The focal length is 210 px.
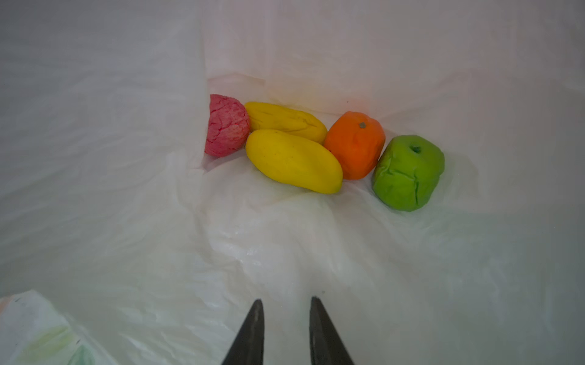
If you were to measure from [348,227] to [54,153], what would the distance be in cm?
37.1

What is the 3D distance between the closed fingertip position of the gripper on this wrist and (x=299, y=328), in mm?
98

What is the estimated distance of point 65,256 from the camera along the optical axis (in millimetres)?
188

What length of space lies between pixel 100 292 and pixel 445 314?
0.311 m

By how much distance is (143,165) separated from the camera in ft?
0.844

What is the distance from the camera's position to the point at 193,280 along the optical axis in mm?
187

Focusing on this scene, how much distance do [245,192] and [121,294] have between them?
0.467ft

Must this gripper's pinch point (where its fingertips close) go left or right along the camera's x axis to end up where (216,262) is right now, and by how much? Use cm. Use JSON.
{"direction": "left", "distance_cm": 6.7}

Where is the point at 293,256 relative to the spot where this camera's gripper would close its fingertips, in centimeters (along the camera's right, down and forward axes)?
(0.8, 1.0, 11.4)

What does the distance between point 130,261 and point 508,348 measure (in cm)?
35.0

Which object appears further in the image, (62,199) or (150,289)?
(62,199)

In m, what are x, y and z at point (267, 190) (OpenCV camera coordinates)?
(-0.023, -0.003, 0.252)

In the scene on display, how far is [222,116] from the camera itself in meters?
0.244

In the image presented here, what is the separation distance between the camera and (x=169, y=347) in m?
0.158

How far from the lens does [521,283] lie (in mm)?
217

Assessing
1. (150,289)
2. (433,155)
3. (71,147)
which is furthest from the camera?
(71,147)

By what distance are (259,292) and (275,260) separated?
3.2 centimetres

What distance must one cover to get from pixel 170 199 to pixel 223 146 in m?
0.084

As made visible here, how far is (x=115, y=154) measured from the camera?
0.868 ft

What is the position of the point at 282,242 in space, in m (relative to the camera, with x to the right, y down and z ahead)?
(-0.004, 0.048, 0.216)

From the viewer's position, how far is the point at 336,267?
0.677 ft

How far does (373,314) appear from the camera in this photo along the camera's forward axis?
7.32 inches

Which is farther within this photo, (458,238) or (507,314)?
(458,238)

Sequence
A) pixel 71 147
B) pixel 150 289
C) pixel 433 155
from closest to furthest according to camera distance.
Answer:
1. pixel 150 289
2. pixel 433 155
3. pixel 71 147

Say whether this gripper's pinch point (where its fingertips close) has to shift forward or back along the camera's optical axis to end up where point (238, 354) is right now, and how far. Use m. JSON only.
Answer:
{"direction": "back", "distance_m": 0.030}

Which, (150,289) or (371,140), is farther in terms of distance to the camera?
(371,140)

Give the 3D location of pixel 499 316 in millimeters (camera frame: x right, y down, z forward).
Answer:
(204, 110, 195)
